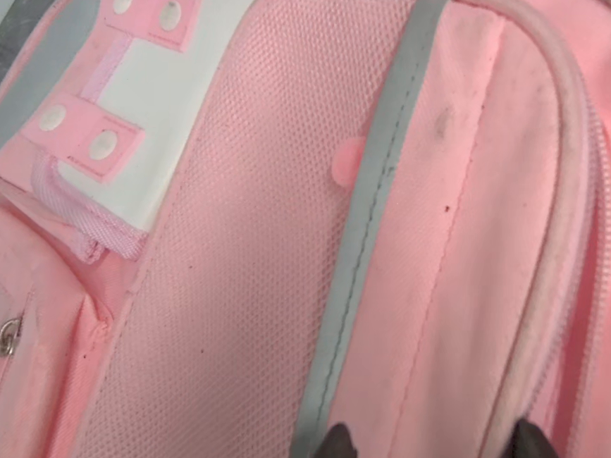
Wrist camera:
(1) Point (x=453, y=101) is how far from the camera, in inches?
Solution: 4.6 in
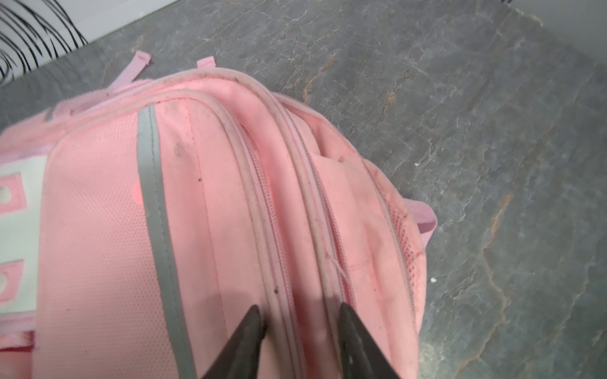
(2) Point (x=167, y=97) is how far from the camera, in inches?
Solution: 4.9 in
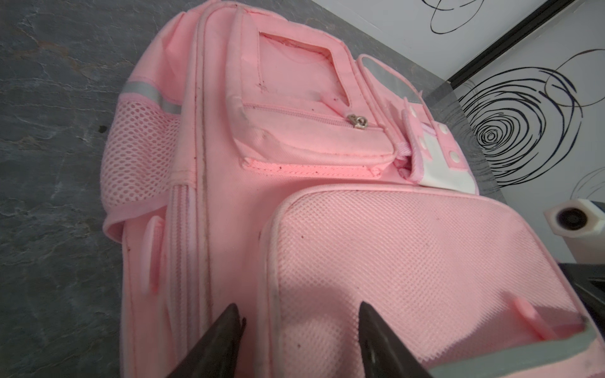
(3) Point (x=365, y=303) is how far from the camera, in inches?
Solution: 3.6 in
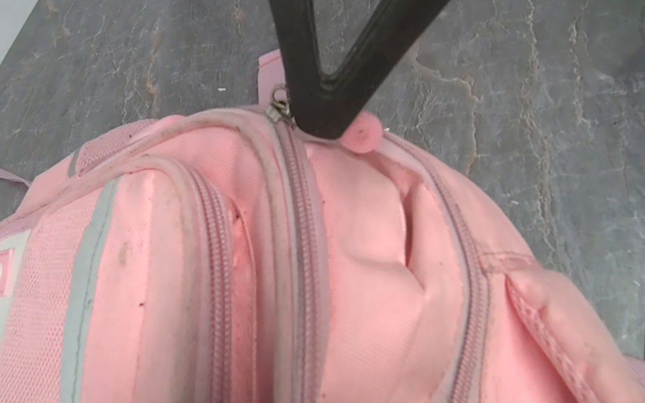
(4) Point (x=127, y=319) is how far from the camera, in inches?
Solution: 4.5 in
